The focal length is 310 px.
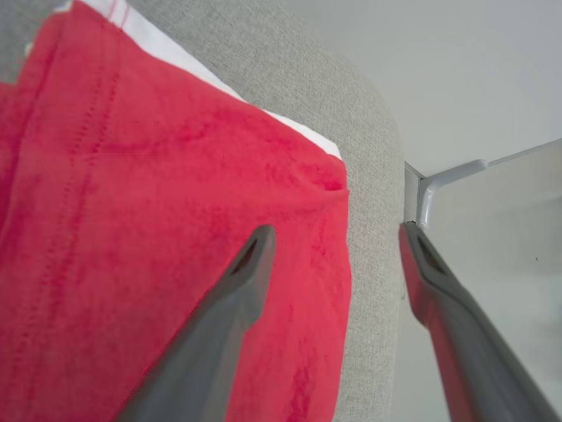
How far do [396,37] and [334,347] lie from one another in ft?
1.673

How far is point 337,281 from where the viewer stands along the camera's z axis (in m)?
0.181

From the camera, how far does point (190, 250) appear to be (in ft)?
0.448

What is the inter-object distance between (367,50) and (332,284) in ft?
1.609

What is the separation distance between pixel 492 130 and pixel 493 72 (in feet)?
0.496

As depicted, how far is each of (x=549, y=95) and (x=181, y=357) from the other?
69.7cm

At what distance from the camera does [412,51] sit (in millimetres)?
503

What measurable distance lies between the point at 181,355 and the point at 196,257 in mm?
72

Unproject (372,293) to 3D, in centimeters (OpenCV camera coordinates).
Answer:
(6.9, 6.2, 22.7)

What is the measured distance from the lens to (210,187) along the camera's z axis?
0.479 ft

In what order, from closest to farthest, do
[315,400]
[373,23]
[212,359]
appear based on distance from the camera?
[212,359] < [315,400] < [373,23]

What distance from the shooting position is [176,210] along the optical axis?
0.137 metres

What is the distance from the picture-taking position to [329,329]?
0.172 metres

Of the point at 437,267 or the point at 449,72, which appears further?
the point at 449,72

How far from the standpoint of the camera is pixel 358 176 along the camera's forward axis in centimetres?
24.4

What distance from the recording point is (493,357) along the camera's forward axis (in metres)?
0.056

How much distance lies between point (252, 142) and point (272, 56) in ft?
0.292

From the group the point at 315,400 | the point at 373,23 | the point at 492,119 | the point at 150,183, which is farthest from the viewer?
the point at 492,119

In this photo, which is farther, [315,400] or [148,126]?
[315,400]

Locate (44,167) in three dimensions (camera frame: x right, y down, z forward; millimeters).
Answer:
(-77, -14, 111)

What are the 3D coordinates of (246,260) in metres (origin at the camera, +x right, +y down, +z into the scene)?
(-0.010, 0.015, 0.097)

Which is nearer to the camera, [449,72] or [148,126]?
[148,126]

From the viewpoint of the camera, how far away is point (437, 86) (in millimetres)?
548
